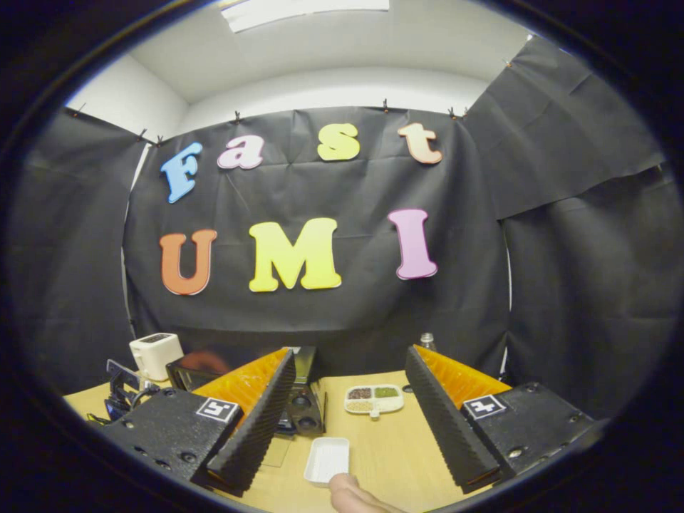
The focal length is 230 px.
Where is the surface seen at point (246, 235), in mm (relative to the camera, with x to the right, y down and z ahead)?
(-374, -95, 851)

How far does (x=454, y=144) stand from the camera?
90.2 cm

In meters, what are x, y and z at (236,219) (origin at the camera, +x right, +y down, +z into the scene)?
(-0.426, -0.170, 0.857)

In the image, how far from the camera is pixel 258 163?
89.6 cm

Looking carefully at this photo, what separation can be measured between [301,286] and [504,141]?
3.612 ft

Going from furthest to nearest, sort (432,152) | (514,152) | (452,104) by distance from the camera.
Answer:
(452,104)
(432,152)
(514,152)

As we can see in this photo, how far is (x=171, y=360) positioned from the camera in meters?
0.61

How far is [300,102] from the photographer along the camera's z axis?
3.635ft

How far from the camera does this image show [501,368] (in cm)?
75.1

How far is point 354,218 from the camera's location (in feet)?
2.85

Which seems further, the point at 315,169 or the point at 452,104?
the point at 452,104

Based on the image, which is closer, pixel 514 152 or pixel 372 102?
pixel 514 152

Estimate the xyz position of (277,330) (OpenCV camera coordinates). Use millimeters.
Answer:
(-238, 309, 783)

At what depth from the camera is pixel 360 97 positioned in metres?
1.09

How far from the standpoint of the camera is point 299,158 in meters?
0.90

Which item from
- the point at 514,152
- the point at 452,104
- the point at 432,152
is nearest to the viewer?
the point at 514,152

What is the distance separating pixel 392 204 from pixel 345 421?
0.84m

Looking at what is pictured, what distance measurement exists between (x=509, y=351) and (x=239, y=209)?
135.0 centimetres

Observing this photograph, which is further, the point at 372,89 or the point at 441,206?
the point at 372,89

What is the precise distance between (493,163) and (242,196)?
3.694ft

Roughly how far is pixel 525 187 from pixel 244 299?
47.22 inches

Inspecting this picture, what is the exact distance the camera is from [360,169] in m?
0.90

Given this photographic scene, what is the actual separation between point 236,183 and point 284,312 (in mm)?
647
